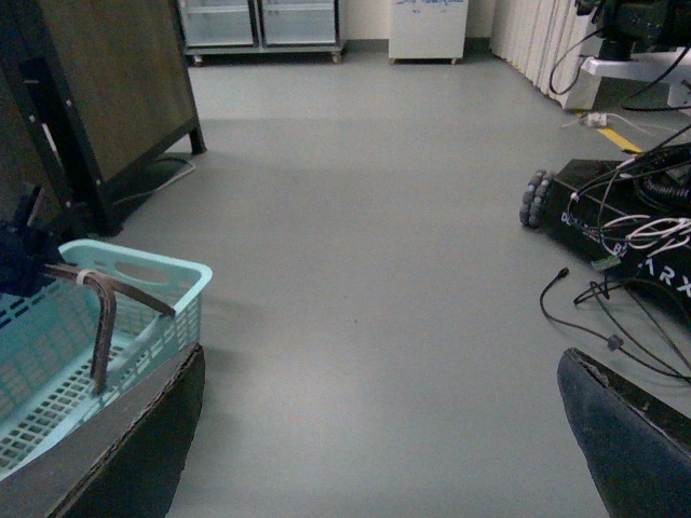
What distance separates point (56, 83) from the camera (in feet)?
3.283

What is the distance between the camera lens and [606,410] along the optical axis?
0.083 metres

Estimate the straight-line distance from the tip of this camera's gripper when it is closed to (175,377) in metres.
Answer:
0.044

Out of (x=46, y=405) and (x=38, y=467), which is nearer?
(x=38, y=467)

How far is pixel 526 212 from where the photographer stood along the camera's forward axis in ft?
3.777

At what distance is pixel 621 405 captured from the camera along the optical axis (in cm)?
7.9

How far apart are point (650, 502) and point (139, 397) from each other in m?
0.092

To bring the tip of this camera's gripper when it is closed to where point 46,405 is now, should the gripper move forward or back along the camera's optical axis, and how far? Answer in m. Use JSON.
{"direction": "forward", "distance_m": 0.614}

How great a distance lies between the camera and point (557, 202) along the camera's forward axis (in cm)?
104.6

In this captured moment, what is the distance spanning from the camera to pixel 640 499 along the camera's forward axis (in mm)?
76

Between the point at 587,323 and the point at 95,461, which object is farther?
the point at 587,323

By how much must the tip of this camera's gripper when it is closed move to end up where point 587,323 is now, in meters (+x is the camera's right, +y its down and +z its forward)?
(0.491, 0.099, 0.781)

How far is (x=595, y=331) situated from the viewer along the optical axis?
2.823 feet

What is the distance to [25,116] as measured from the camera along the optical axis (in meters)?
0.948

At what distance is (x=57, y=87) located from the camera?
1004mm

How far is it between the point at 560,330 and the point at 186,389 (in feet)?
3.004

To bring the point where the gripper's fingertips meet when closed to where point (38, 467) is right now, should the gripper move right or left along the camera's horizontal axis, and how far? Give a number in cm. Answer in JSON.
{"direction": "left", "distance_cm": 5.4}

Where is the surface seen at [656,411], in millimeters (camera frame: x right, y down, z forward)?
(56, 26, 76)

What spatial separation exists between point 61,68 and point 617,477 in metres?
1.285

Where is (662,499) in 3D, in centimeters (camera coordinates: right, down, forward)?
(5.3, 4.0, 7.2)

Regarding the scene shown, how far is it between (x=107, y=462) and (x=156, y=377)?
2.0 cm

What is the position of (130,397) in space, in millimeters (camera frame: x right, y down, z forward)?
(-39, 24, 78)

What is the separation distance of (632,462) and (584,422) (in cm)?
1.2

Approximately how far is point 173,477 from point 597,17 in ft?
5.097
